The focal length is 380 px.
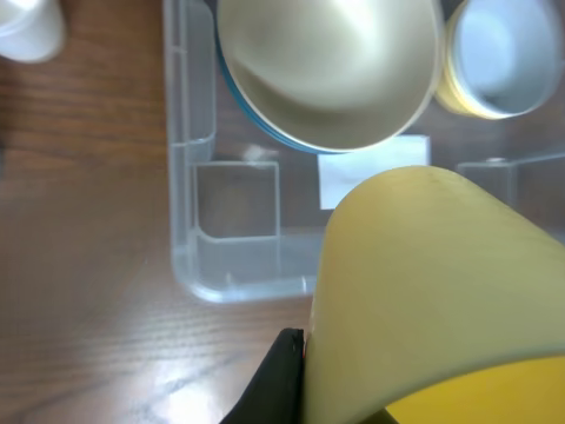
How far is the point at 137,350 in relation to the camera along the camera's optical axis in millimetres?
337

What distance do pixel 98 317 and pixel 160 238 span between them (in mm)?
83

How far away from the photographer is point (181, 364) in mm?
348

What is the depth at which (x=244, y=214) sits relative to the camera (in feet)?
1.157

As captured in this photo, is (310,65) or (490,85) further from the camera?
(490,85)

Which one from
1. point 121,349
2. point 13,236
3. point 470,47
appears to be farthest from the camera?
point 470,47

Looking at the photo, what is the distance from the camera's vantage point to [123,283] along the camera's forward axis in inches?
13.02

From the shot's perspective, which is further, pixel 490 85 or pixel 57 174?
pixel 490 85

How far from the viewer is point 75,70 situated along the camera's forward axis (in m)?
0.312

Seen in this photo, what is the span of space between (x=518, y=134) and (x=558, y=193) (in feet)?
0.316

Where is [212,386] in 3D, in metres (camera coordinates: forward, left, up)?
(0.357, 0.064, -0.162)

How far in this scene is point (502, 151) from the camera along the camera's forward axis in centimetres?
42.3

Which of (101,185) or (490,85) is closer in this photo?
(101,185)

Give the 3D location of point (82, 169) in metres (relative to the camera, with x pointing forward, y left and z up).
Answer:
(0.317, 0.162, 0.035)

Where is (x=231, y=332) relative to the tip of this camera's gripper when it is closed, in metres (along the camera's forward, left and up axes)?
(0.263, 0.051, -0.079)

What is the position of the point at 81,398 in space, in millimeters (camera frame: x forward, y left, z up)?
(328, 169, -158)

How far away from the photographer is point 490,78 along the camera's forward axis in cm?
38.6

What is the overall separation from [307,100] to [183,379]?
0.899 ft

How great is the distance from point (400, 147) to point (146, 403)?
34.0 cm

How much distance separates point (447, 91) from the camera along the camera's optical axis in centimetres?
35.9

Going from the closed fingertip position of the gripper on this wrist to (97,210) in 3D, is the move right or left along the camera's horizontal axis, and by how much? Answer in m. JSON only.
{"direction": "left", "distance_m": 0.156}

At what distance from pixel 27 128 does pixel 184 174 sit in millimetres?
177

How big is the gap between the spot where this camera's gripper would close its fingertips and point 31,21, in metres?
0.250

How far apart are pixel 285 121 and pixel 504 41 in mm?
250

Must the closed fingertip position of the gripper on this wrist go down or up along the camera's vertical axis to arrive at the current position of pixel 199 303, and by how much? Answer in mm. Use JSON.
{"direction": "down", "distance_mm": 49}

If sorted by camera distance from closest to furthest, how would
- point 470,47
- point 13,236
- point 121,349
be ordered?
point 13,236
point 121,349
point 470,47

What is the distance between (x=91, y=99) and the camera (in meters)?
0.316
